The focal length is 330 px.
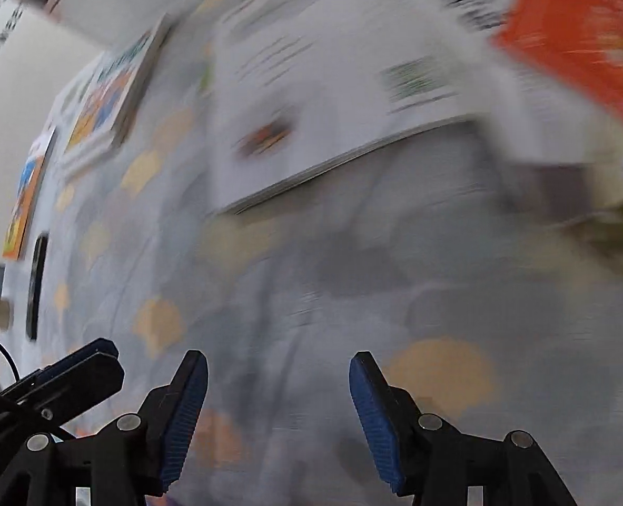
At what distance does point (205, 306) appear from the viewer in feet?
0.607

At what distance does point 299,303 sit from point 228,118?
0.141m

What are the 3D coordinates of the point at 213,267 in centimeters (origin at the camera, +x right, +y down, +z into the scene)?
(-5.9, 0.9, 18.8)

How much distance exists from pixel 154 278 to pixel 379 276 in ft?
0.513

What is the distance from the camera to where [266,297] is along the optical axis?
168 mm

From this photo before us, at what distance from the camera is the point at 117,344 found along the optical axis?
0.217 metres

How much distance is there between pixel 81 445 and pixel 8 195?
162.2 cm

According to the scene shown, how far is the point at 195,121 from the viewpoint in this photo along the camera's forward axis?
0.230m

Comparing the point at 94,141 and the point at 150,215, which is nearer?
the point at 150,215

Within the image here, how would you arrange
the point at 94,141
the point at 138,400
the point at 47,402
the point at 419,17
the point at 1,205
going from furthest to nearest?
1. the point at 1,205
2. the point at 94,141
3. the point at 138,400
4. the point at 419,17
5. the point at 47,402

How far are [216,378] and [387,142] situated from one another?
15.7 centimetres

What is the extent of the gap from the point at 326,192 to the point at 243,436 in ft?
0.456

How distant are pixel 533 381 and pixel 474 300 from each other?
0.150ft

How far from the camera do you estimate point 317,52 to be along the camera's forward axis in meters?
0.182

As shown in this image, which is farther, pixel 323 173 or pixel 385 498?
pixel 323 173

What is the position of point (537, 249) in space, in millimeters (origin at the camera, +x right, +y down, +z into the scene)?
(99, -3, 117)

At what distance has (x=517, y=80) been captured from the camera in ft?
0.373

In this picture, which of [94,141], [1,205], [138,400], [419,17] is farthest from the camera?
[1,205]

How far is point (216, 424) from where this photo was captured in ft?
0.538

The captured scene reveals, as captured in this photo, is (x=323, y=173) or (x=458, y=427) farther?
(x=323, y=173)

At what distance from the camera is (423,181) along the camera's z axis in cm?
14.6

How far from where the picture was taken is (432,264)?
0.449 ft

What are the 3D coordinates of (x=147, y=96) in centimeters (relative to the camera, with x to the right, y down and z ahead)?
(-16.6, -16.9, 28.2)
